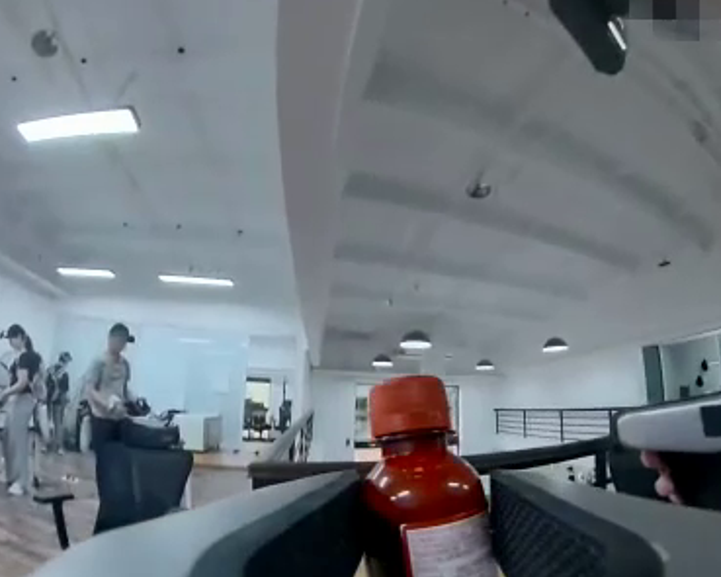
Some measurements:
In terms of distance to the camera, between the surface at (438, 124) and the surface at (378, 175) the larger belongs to the surface at (378, 175).
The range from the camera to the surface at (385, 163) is 3.18 m.
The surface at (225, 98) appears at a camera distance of 2.66 m.
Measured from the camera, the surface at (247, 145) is 3.23 m away.
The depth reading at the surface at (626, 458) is 0.79 m.
